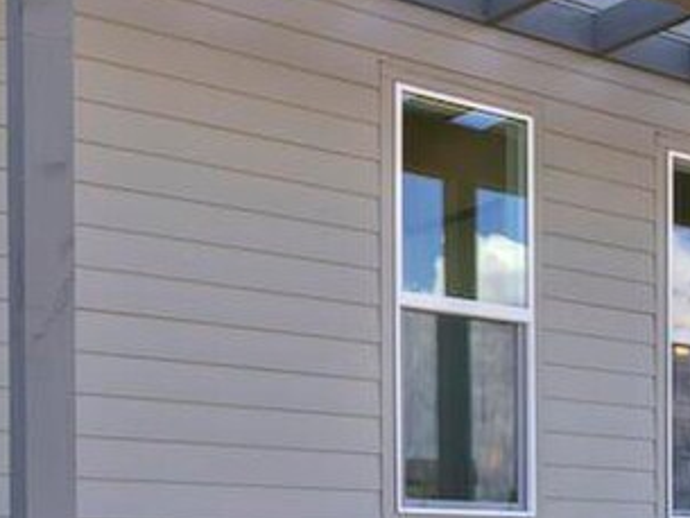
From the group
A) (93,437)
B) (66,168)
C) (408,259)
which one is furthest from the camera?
(408,259)

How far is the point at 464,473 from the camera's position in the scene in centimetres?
566

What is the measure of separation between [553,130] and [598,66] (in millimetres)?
391

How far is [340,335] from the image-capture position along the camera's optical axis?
528 centimetres

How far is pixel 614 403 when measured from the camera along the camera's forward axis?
609 cm

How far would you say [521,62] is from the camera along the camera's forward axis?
5937mm

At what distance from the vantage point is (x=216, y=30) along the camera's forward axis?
5.06 meters

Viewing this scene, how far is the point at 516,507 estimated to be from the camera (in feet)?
18.9

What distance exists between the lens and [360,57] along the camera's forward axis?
215 inches

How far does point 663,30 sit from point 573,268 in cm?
99

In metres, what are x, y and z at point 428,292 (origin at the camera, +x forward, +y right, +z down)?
(5.60, 0.31, 0.13)

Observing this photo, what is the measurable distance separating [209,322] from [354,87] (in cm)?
107

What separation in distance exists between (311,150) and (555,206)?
1.19 m

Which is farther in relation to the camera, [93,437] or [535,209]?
[535,209]

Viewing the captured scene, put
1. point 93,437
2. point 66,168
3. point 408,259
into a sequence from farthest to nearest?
point 408,259 → point 93,437 → point 66,168

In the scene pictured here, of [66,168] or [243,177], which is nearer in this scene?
[66,168]

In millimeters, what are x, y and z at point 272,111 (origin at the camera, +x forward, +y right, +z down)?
(5183, -249, -505)

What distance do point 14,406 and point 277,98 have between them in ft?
6.76

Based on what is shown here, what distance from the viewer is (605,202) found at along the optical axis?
6.14 m

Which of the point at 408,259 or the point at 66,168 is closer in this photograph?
the point at 66,168

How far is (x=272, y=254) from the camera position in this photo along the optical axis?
5.13 m

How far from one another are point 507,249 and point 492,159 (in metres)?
0.36

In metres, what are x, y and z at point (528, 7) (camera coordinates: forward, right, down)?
(5.63, 0.68, -0.94)
